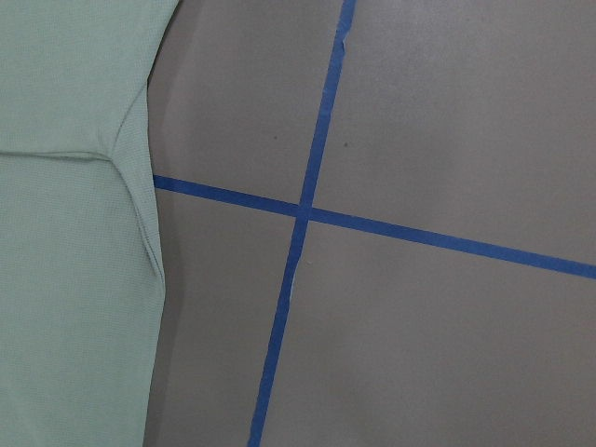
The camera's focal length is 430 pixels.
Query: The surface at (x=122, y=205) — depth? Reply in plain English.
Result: Somewhere near 0.337 metres.
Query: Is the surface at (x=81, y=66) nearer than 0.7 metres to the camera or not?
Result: Yes
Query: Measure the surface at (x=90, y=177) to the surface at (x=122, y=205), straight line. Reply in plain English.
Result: approx 0.033 metres
